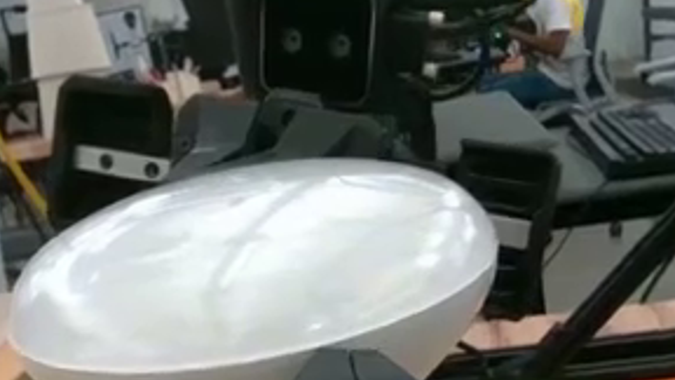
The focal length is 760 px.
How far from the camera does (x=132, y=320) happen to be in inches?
5.01

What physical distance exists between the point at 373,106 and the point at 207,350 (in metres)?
0.199

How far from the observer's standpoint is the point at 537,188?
0.912 feet

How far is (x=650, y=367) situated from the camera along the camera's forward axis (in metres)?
0.616

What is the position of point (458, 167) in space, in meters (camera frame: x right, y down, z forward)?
(0.044, -0.008, 0.288)

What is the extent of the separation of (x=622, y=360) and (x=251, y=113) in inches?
18.69

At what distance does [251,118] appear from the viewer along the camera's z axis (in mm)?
277

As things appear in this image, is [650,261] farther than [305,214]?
Yes

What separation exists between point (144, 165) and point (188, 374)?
20.7 cm

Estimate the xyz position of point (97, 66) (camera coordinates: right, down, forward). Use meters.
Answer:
(-0.684, -0.346, 2.145)

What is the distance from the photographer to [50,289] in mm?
141

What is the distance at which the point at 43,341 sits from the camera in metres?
0.126

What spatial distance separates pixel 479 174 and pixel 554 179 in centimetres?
2.7

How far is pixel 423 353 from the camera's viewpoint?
12.4 centimetres

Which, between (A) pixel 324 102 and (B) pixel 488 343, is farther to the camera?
(B) pixel 488 343

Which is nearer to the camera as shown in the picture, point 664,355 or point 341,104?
point 341,104

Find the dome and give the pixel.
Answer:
(251, 285)

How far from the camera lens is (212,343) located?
0.383 feet
